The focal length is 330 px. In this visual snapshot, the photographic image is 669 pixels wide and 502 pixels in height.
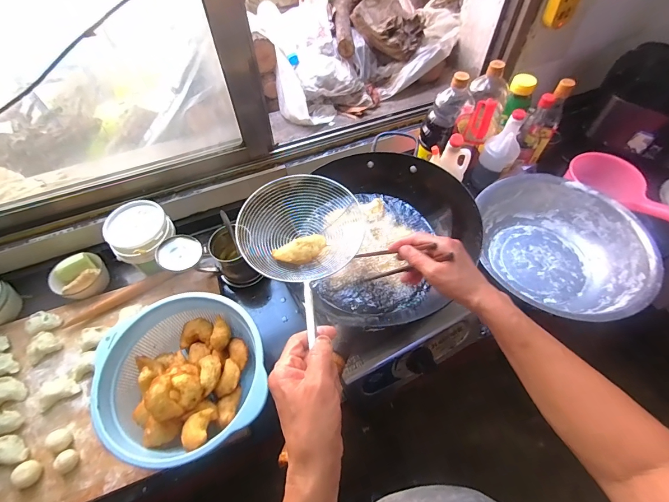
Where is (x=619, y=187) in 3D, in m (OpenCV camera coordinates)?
(0.706, -0.156, 0.818)

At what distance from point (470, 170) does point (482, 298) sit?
618 mm

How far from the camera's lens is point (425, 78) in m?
1.017

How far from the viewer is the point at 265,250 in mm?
445

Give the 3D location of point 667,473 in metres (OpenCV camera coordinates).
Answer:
(0.288, 0.193, 0.286)

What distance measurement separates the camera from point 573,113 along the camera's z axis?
0.986 meters

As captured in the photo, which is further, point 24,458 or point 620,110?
point 620,110

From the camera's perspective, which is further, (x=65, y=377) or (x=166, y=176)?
(x=166, y=176)

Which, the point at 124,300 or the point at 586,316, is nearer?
the point at 586,316

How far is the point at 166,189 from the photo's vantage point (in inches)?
31.24

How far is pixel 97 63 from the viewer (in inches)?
39.27

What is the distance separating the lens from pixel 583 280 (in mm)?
775

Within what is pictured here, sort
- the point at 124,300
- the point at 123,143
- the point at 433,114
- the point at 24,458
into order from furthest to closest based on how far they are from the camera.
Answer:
the point at 123,143 > the point at 433,114 > the point at 124,300 > the point at 24,458

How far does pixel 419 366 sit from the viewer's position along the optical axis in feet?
1.996

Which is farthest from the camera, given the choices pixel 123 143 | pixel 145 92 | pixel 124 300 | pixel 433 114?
pixel 145 92

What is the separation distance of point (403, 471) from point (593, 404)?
0.406m

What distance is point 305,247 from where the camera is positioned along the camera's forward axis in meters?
0.442

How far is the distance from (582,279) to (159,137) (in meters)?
1.148

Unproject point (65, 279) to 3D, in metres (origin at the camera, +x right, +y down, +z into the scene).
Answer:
(-0.605, 0.065, 0.744)

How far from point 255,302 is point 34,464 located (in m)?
0.459

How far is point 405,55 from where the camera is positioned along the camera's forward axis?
0.974 meters

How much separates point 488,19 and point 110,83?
1.141m

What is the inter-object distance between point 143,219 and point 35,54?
880 millimetres
